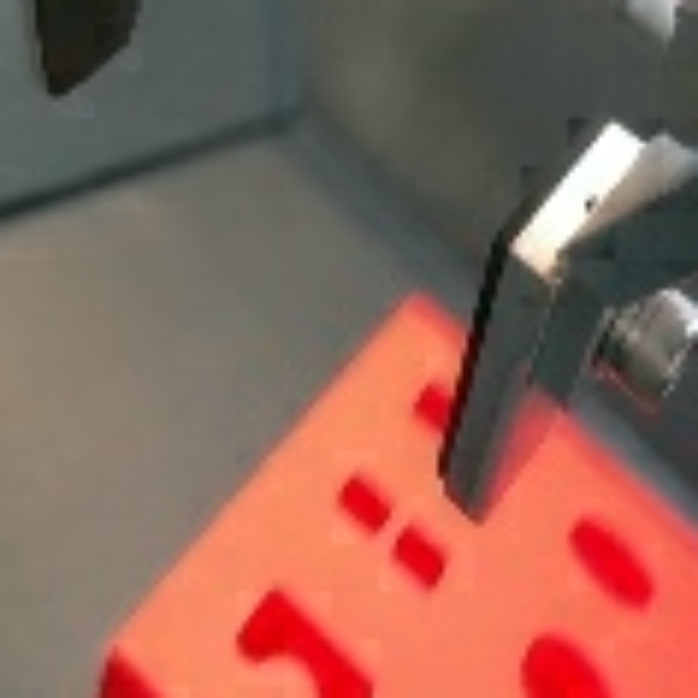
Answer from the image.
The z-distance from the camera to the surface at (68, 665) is 311 mm.
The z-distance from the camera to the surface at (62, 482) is 358 mm.
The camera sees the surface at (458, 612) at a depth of 336 mm.
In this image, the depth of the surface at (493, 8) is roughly 567 mm.
